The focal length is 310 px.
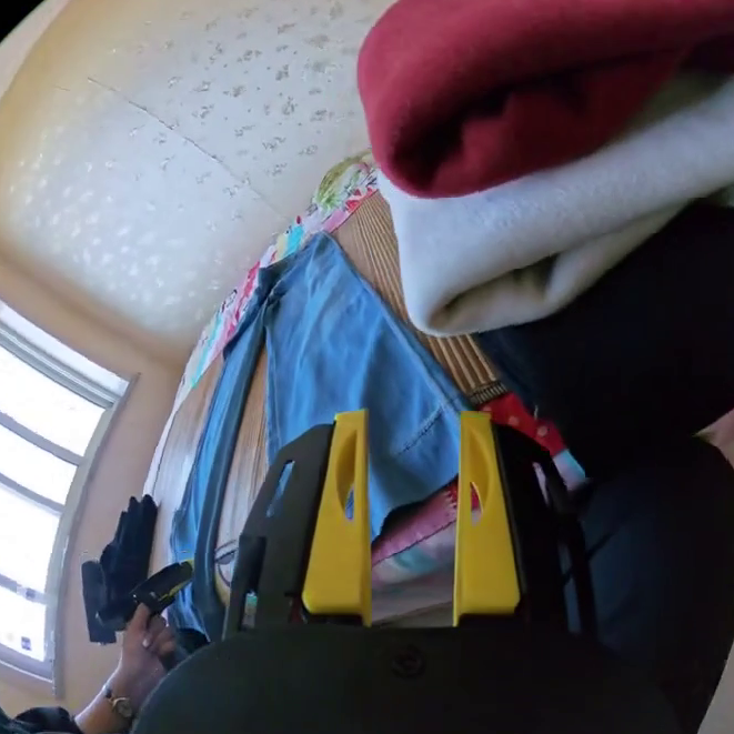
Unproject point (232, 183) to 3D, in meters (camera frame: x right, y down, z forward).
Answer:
(-0.709, -0.964, 1.433)

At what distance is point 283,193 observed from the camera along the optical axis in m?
1.504

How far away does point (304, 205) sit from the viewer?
1559 millimetres

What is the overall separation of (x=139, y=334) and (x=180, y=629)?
1.995 m

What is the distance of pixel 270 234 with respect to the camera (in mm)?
1627

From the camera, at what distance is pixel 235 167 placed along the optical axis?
138.3 cm

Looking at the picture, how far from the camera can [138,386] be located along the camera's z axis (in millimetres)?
1772

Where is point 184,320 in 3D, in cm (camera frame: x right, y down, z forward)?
(-118.2, -33.4, 187.0)

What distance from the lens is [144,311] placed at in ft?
5.844

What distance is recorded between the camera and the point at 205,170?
4.477ft

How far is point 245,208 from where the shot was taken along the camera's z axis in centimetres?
152.2

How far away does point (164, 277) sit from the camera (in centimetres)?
167.7

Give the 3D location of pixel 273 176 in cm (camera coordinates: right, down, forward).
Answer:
(-49.4, -98.6, 144.3)
